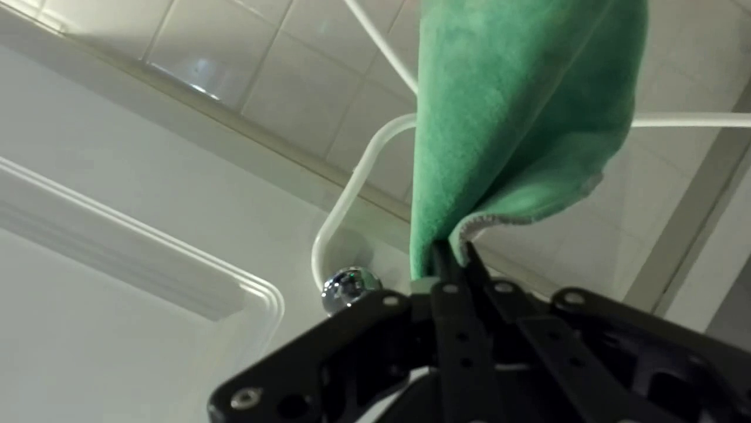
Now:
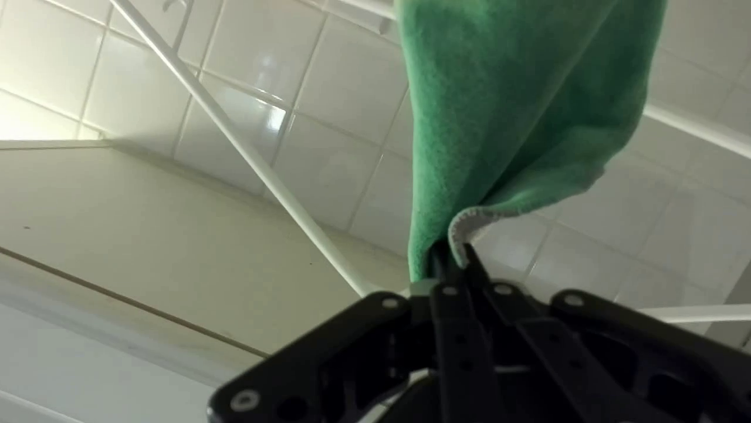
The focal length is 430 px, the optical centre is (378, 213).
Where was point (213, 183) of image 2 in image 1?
[186, 94]
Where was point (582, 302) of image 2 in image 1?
on the gripper
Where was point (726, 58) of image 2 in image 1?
[658, 37]
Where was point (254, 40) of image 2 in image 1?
out of view
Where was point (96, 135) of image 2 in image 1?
[57, 27]
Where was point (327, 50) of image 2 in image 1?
out of view
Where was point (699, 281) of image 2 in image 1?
[632, 231]
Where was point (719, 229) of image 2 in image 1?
[648, 185]
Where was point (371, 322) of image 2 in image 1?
on the gripper
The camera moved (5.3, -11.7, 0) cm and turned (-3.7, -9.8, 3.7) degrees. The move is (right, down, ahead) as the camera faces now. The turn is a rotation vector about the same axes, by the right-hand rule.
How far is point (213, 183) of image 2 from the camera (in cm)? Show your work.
In image 1: (186, 94)
Lens distortion: small
Without the rotation = (186, 94) rotated by (3.7, 9.8, -3.7) degrees = (258, 82)
Parallax in y = 82 - 183 = -101 px
Pixels from centre = 82 - 213 = -131 px
Depth = (focal length * move down - pixels from centre * move ahead) / parallax = (430 * (-11.7) - (-131) * 0) / (-101) = (-5031 - 0) / (-101) = -5031 / (-101) = 49.8 cm
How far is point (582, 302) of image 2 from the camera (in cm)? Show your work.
In image 1: it moves with the camera, so can't triangulate
Estimated depth: about 11.7 cm
